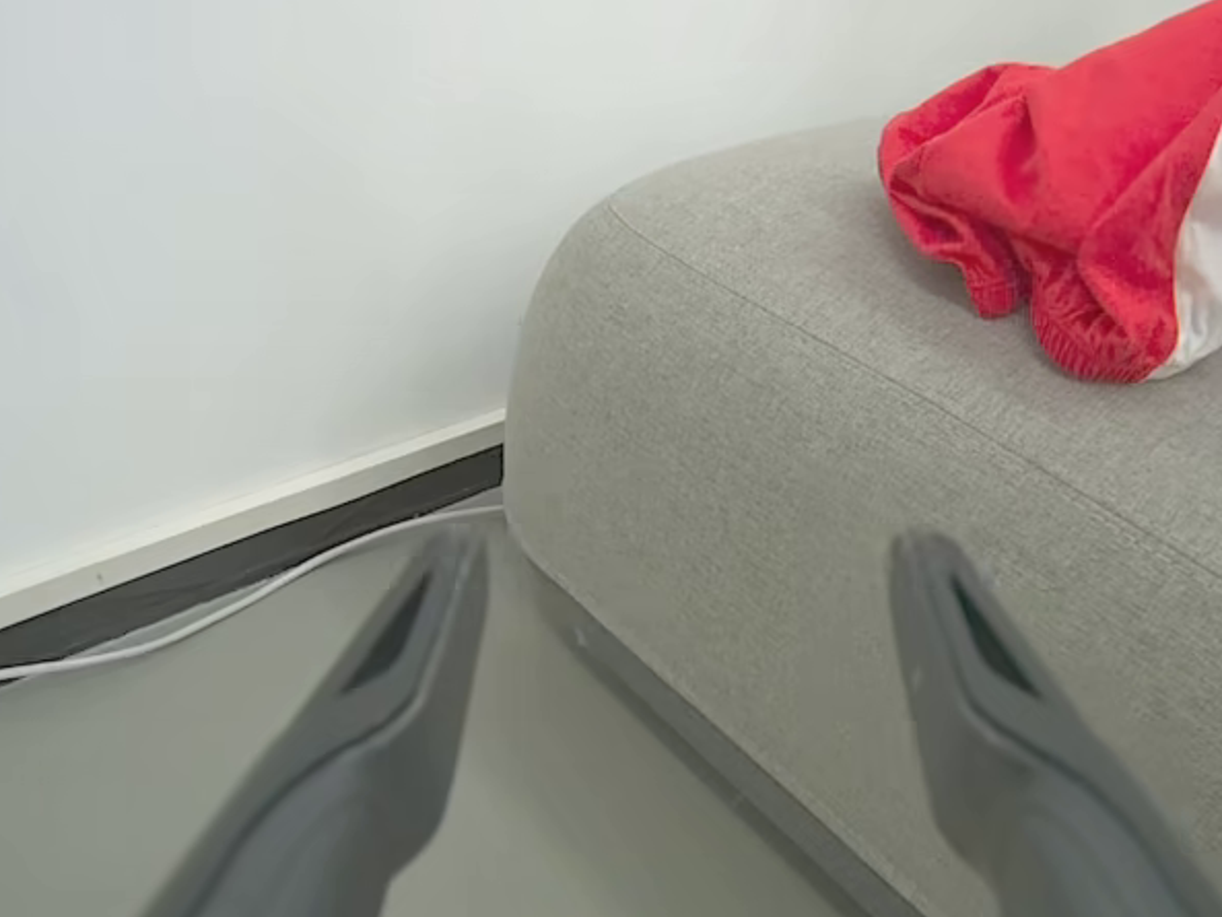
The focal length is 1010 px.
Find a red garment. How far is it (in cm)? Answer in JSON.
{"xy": [1142, 207], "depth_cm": 33.9}
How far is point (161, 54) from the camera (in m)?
0.452
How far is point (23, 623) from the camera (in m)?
0.544
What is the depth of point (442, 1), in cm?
53.3
